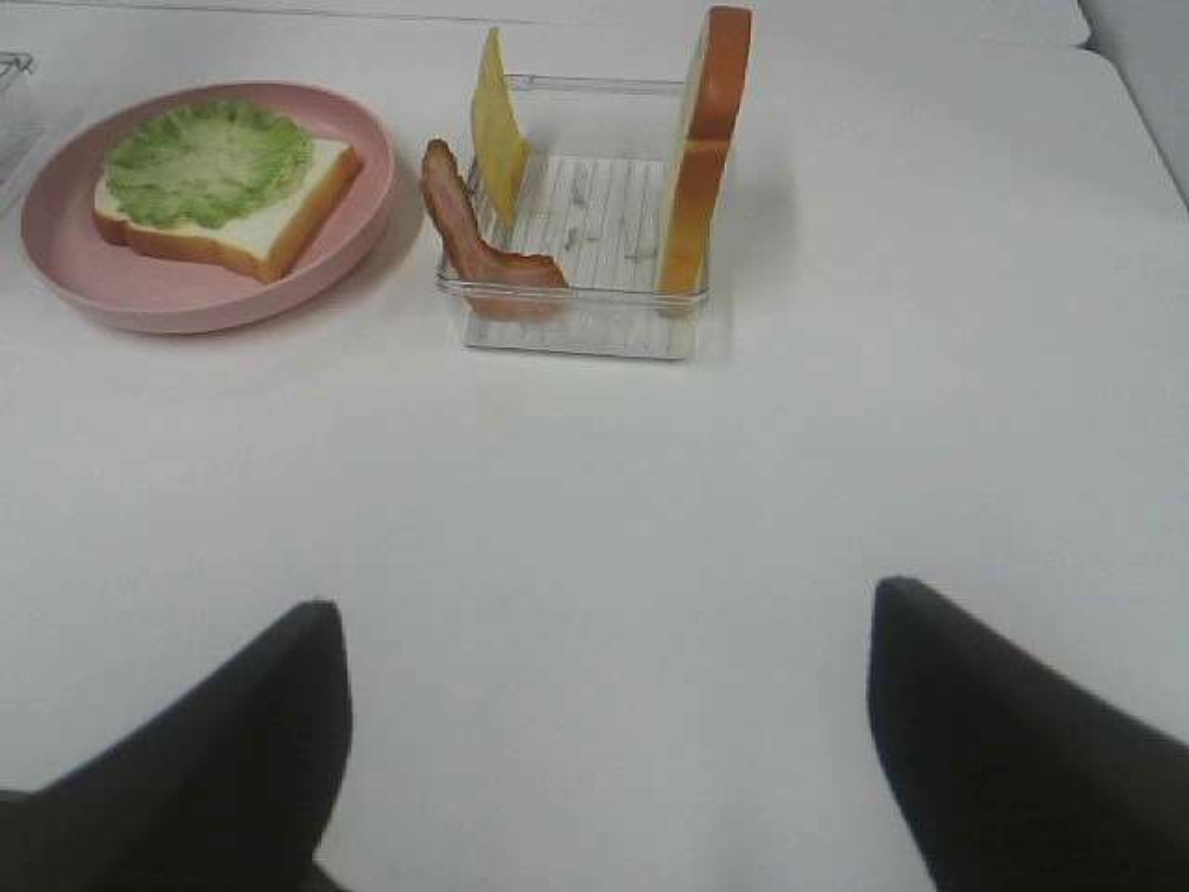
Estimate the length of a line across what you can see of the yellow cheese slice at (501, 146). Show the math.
Actual size ≈ 8.8 cm
Endpoints: (483, 53), (514, 209)
Size in the image = √((514 - 483)² + (209 - 53)²) = 159 px
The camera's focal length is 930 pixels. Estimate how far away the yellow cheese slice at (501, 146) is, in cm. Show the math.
Distance = focal length × actual size / size in the image = 930 × 8.8 / 159 = 51.5 cm
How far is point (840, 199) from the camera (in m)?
0.557
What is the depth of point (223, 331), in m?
0.493
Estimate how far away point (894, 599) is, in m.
0.111
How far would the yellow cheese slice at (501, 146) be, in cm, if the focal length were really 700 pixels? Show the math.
Distance = focal length × actual size / size in the image = 700 × 8.8 / 159 = 38.7 cm
